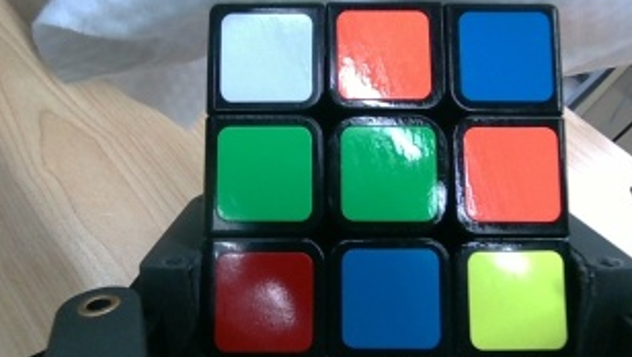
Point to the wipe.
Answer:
[154, 17]

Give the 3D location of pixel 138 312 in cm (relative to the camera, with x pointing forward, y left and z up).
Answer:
(6.4, 2.5, -1.9)

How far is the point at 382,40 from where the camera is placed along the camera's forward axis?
0.074 metres

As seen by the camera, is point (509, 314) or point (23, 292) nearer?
point (509, 314)

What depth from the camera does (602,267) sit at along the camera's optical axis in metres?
0.067

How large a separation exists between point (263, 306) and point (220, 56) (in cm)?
4.2

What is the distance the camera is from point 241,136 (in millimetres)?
76

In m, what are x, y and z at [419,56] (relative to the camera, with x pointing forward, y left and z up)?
(0.074, -0.017, 0.020)

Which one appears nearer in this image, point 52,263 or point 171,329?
point 171,329

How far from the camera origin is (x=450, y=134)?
0.074 meters

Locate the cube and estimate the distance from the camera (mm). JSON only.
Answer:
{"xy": [388, 175], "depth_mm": 74}

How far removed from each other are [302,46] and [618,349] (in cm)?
7.1

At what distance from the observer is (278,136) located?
0.246 feet

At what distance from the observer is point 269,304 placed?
74 millimetres

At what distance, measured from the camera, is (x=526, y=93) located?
0.073m

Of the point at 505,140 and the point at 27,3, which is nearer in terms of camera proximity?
the point at 505,140

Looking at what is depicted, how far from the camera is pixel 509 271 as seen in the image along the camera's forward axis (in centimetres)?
7.2

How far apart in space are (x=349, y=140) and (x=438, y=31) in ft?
0.076
